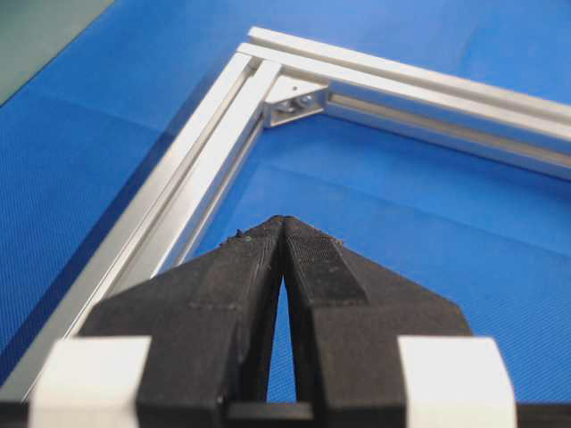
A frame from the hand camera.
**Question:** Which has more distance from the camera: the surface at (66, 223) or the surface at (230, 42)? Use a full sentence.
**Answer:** For the surface at (230, 42) versus the surface at (66, 223), the deeper object is the surface at (230, 42).

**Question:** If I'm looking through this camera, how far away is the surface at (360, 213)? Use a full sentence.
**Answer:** The surface at (360, 213) appears at a camera distance of 299 millimetres.

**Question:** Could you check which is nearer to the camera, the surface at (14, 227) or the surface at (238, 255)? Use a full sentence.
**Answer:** The nearer to the camera, of the surface at (14, 227) and the surface at (238, 255), is the surface at (238, 255).

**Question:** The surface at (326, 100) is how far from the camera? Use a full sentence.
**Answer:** From the viewpoint of this photo, the surface at (326, 100) is 339 millimetres away.

